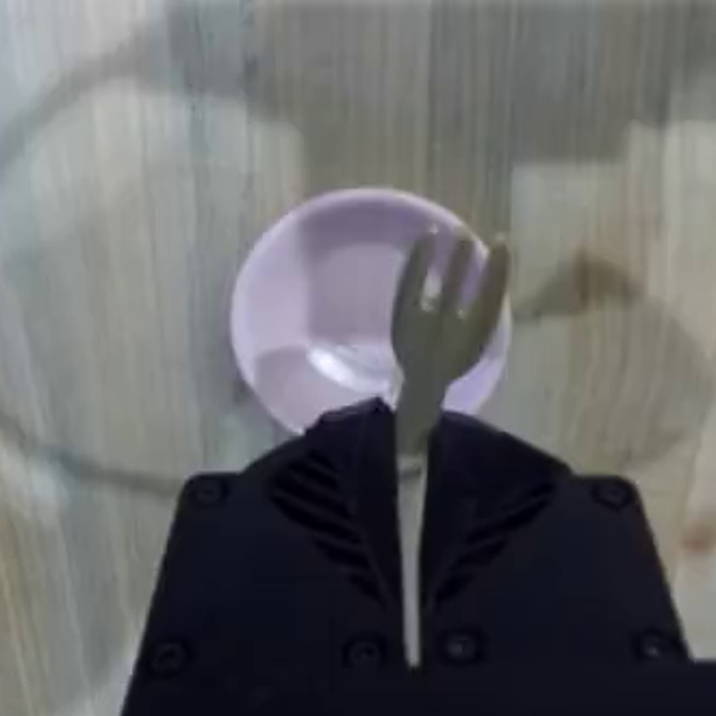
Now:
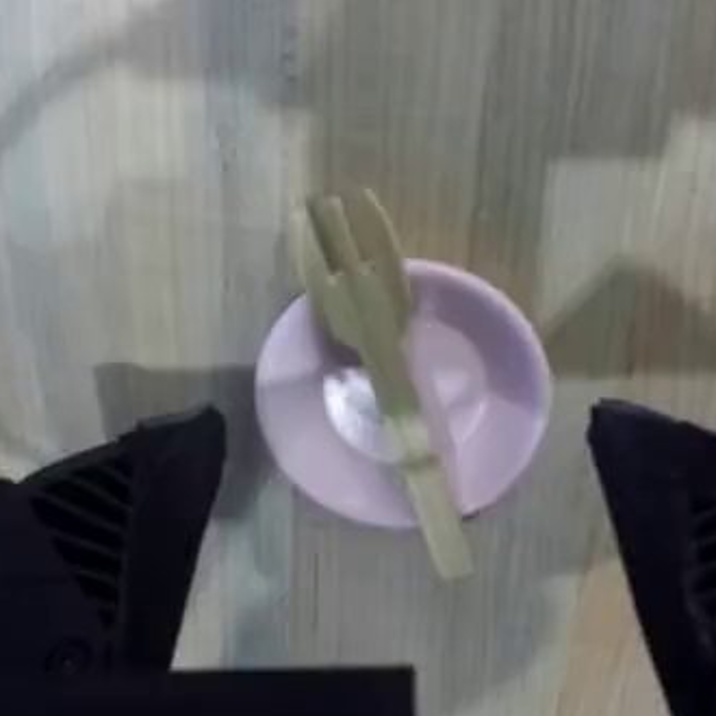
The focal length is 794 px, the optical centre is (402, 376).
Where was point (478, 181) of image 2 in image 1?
[430, 114]
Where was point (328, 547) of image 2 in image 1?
hidden
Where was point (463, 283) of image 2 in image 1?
[420, 209]
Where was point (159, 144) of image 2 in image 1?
[130, 91]
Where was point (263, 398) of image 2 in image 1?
[238, 331]
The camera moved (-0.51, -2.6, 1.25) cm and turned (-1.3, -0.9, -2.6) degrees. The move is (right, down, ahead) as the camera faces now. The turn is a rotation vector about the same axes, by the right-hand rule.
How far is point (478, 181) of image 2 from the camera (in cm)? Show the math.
Same point in image 1: (430, 114)
Lens distortion: small
Corrected for the turn = (430, 114) rotated by (1.3, 0.9, 2.6) degrees = (455, 95)
Shift in y = 95 - 181 = -86 px
Pixels from centre = 95 - 376 = -281 px
Depth = (focal length * move down - pixels from centre * move ahead) / shift = (794 * (-2.6) - (-281) * 1.25) / (-86) = (-2064.4 - (-351.25)) / (-86) = -1713.15 / (-86) = 19.9 cm
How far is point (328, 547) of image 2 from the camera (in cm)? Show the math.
Same point in image 1: hidden, so can't triangulate
Estimated depth ≈ 24.8 cm
